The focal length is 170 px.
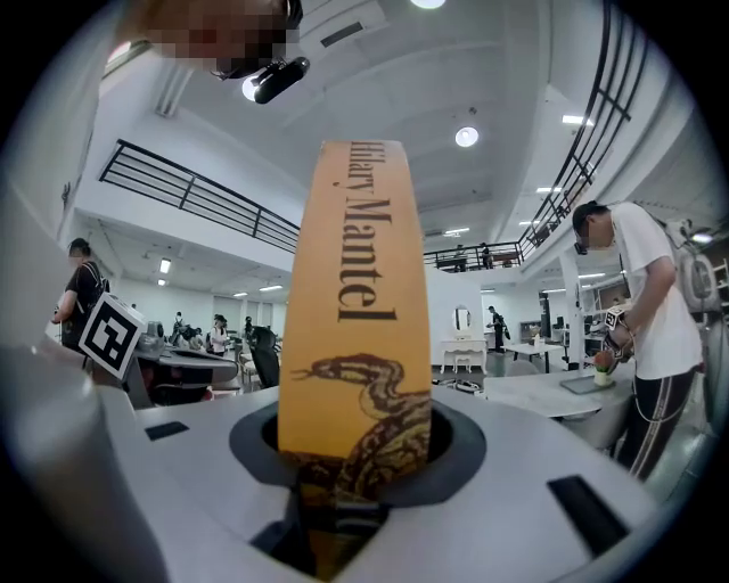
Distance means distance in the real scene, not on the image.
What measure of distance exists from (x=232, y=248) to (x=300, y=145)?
3116mm

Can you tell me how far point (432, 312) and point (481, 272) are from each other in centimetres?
245.4

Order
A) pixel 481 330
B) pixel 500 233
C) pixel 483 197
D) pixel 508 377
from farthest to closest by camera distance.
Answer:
pixel 500 233 → pixel 483 197 → pixel 481 330 → pixel 508 377

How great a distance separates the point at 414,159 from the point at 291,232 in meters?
4.22

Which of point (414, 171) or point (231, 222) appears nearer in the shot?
point (231, 222)

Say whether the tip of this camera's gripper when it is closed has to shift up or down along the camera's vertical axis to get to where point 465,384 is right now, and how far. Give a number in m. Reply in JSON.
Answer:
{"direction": "down", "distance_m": 1.439}

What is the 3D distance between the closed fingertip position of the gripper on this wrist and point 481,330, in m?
4.49

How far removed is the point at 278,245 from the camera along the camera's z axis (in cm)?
388.9

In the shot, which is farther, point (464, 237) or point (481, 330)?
point (464, 237)

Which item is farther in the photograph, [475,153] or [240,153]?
[475,153]

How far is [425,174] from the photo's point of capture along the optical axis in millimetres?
4799

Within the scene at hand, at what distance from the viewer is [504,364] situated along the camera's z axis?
3493 millimetres

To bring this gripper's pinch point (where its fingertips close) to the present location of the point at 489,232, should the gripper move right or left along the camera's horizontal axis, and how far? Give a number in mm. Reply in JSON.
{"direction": "right", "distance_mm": 6429}

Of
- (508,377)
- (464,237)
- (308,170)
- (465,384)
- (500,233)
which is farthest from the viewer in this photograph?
(464,237)

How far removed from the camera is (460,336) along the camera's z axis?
370.5 centimetres

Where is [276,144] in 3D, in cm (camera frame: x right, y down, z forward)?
(-204.5, -365.3, 310.7)

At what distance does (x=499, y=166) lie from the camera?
3679 mm

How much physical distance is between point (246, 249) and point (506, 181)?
24.262 ft

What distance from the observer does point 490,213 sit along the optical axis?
592.9 centimetres

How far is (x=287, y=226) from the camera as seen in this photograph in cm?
410.0

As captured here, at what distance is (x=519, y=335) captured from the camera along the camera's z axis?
4.72 m

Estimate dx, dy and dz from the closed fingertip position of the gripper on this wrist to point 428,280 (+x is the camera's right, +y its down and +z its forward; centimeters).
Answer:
(174.6, -43.0, 414.6)

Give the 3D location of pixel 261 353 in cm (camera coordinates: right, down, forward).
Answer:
(-77.0, 45.0, 119.0)

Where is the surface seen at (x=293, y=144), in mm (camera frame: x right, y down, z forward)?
(-1686, -3769, 3306)

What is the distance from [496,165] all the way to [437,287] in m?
4.46

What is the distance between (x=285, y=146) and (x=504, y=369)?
753.4cm

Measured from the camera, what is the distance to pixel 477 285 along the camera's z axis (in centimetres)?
381.6
